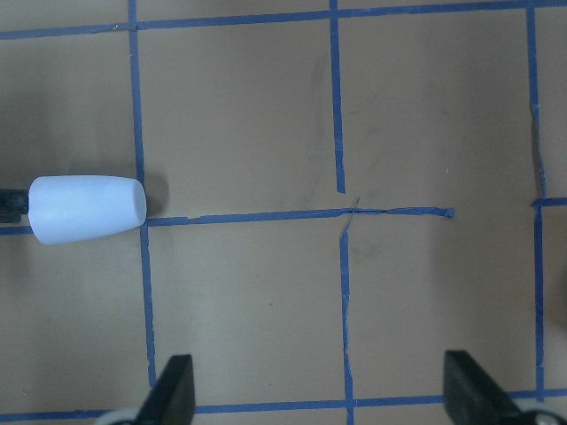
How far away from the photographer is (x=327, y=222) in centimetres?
50.2

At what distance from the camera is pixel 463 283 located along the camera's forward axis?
50.3cm

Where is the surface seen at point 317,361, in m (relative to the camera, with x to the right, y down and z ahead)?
(0.041, 0.182, 0.508)

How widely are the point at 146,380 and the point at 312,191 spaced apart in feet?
1.02

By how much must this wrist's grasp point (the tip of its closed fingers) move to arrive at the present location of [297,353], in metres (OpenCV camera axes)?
(0.003, 0.115, 0.348)

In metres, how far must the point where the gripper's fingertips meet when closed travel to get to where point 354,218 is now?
0.35

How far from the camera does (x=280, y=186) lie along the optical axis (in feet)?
1.64

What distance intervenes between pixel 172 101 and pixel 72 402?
0.40 meters

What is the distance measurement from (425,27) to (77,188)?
44.0 centimetres

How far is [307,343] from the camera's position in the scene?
507 millimetres

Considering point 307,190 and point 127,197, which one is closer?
point 127,197

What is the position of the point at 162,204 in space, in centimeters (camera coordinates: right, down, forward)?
(-14.9, -1.1, 50.4)

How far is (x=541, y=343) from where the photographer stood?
0.50 meters

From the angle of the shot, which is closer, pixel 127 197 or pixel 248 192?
pixel 127 197

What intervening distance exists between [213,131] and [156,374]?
30.8 cm

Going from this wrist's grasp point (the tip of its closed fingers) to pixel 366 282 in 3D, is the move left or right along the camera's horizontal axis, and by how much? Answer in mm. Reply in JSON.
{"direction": "right", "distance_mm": 88}

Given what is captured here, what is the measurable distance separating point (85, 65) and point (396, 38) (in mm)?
376

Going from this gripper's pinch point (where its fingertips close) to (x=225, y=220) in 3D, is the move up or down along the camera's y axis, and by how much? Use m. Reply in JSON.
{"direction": "up", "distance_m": 0.050}

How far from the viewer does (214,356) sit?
1.671 feet

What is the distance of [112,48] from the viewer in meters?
0.50

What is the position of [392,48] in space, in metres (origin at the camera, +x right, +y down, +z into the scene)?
(0.130, -0.199, 0.493)

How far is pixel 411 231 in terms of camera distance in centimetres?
50.1

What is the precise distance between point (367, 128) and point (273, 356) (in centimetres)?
30.1

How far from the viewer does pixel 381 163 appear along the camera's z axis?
499mm
